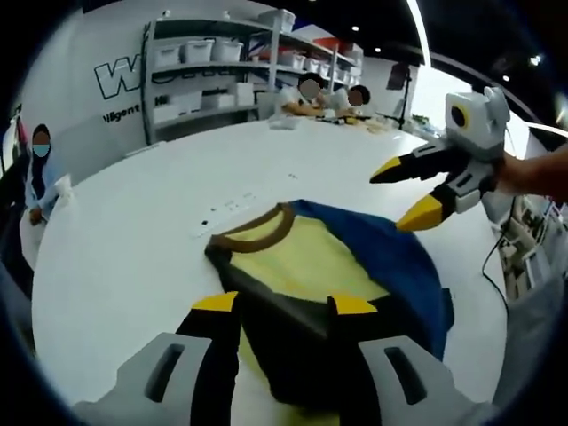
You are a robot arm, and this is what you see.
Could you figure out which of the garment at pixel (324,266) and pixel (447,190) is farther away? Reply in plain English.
Of the two, the garment at pixel (324,266) and pixel (447,190), the farther is the garment at pixel (324,266).
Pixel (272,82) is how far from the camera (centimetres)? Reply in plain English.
The distance between the lens and pixel (272,82) is 193.9 centimetres.
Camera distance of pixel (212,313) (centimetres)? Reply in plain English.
The z-distance from the camera to pixel (212,313) is 7.6 centimetres.
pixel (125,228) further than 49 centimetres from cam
no
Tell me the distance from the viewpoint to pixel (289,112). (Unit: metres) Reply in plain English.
In camera coordinates, pixel (289,112) has a depth of 1.280 metres.
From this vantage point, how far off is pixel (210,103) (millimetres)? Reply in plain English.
From the viewpoint of this photo, pixel (210,103) is 1816 millimetres away.
